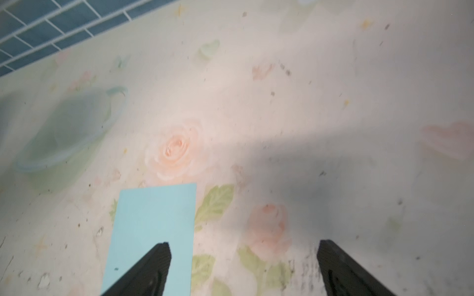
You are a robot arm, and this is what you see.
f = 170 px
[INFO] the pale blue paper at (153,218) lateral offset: left 10.8 cm
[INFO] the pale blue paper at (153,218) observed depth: 20.7 cm
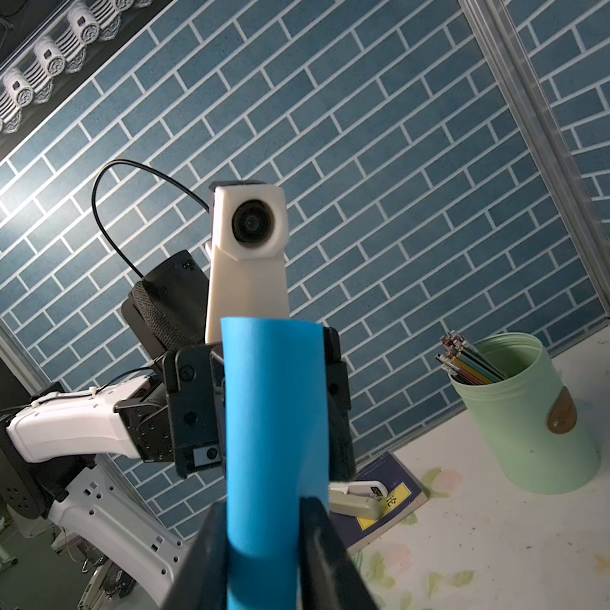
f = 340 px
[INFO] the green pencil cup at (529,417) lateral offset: right 30.6 cm
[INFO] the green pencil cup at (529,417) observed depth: 38.8 cm
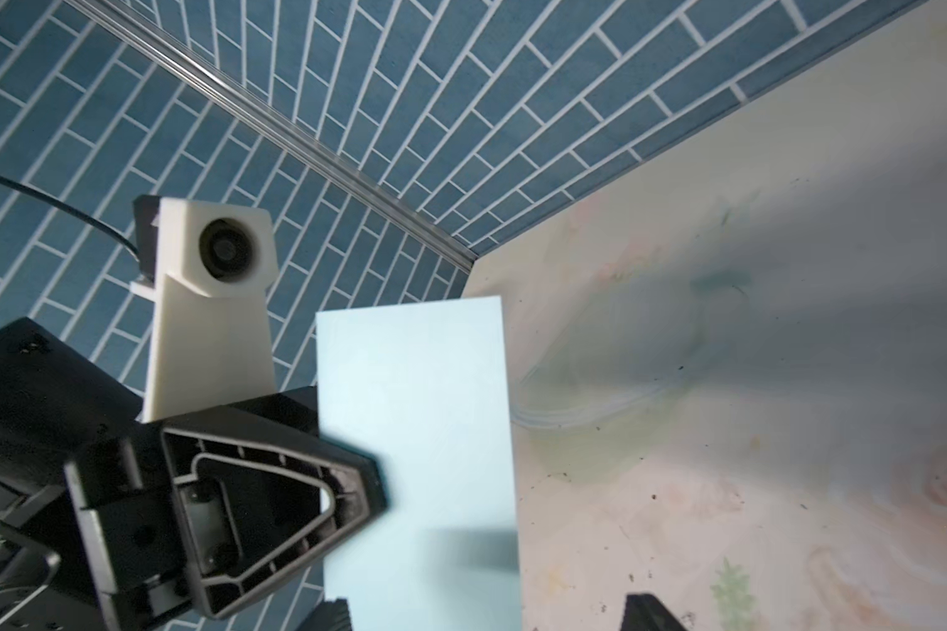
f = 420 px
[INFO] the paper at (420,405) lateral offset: left 1.6 cm
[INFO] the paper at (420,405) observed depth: 11.8 cm
